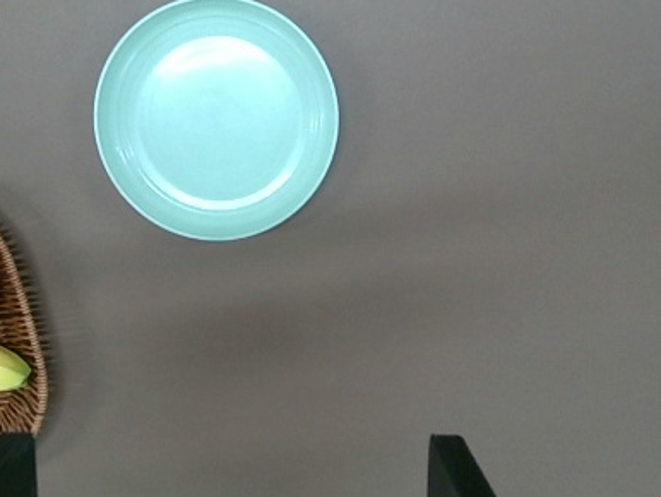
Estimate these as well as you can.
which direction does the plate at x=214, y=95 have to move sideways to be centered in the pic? right
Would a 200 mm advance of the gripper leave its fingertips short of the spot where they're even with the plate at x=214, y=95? yes
